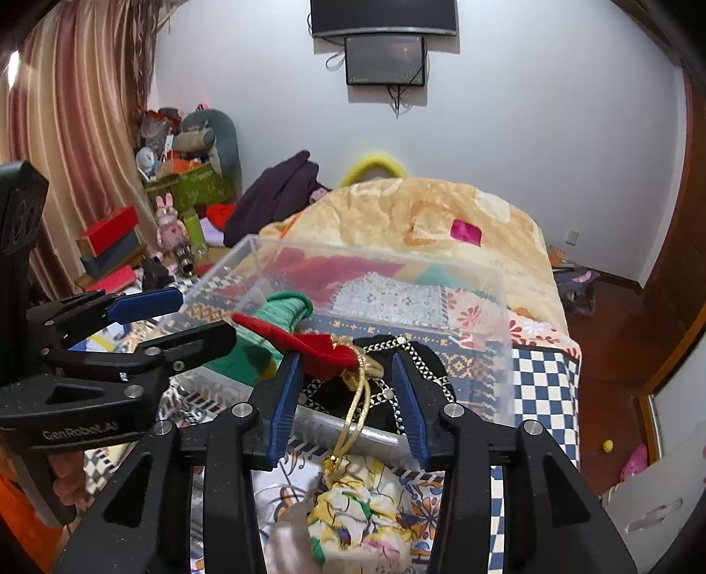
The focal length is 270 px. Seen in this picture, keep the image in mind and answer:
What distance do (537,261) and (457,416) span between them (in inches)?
27.27

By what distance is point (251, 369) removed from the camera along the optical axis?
0.173 meters

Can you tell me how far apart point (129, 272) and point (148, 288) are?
23.6 centimetres

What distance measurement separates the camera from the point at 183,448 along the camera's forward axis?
6.1 centimetres

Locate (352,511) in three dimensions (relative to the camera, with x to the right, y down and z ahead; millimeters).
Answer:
(4, 111, 106)

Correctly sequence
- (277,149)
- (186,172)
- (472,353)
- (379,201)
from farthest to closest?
(277,149), (186,172), (379,201), (472,353)

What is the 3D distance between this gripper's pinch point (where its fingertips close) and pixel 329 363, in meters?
0.009

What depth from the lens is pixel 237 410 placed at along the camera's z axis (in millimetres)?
75

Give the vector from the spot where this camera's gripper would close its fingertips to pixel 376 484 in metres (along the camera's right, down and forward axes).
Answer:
(0.019, 0.083, 0.011)

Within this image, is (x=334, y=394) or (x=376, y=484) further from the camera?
(x=334, y=394)

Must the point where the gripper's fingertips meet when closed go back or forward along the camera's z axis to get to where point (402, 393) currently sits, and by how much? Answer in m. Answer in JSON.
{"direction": "back", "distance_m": 0.033}

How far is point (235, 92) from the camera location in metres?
1.268

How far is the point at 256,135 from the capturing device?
144.2cm

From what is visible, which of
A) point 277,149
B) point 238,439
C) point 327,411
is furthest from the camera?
point 277,149

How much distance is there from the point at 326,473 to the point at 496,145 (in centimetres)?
155.2

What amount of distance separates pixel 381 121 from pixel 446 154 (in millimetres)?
388

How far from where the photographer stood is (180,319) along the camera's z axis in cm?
20.0

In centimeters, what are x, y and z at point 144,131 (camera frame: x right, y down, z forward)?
(-142.3, -114.9, 128.8)

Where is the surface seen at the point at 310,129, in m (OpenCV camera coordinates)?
(-0.192, -0.937, 1.357)

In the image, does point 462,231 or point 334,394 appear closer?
point 334,394

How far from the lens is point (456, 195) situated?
67.7 cm

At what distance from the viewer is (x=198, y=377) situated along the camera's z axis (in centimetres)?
16.4

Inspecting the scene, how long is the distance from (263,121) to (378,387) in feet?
5.631

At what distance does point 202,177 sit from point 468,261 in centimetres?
152.1

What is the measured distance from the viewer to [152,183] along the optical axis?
1.277m

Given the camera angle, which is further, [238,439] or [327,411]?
[327,411]

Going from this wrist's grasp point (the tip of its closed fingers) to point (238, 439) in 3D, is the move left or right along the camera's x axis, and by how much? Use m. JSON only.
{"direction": "left", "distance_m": 0.031}
